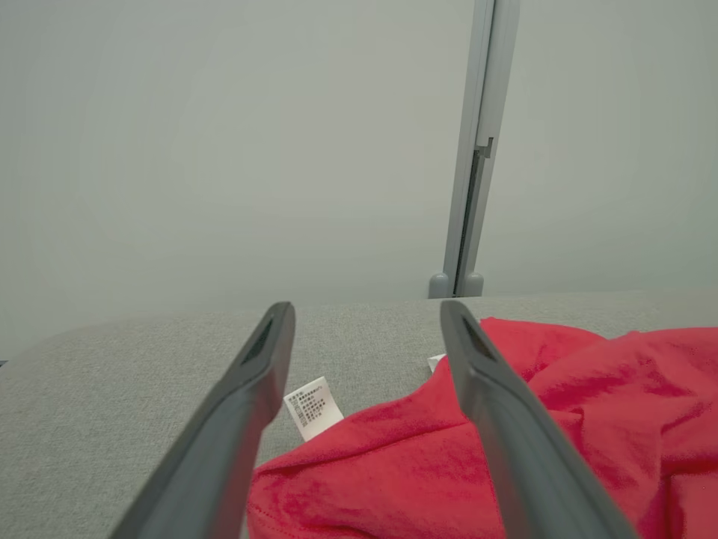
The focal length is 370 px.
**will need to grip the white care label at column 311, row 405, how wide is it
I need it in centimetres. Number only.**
2.5

